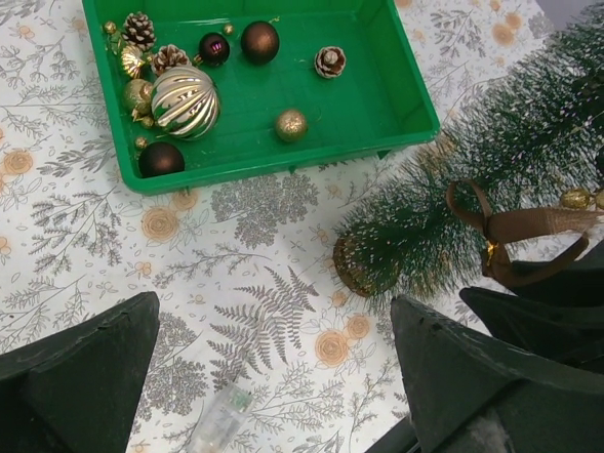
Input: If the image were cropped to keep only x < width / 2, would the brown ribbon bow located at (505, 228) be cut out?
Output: yes
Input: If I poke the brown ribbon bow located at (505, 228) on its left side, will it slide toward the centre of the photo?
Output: no
